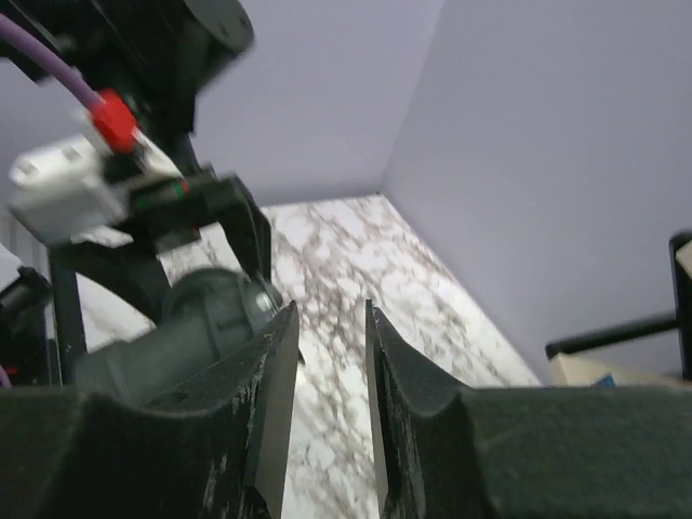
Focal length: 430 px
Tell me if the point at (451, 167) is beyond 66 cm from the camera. yes
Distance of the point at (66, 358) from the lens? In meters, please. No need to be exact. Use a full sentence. The point at (66, 358) sits 0.59 m from the camera.
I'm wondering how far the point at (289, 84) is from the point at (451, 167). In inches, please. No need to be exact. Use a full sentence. The Euclidean distance from the point at (451, 167) to the point at (289, 84) measures 15 in.
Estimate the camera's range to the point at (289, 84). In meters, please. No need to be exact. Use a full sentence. The z-distance from the camera to the point at (289, 84) is 0.81 m.
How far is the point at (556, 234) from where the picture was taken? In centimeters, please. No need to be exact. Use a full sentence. In camera coordinates, the point at (556, 234) has a depth of 74 cm.
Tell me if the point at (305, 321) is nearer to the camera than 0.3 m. no
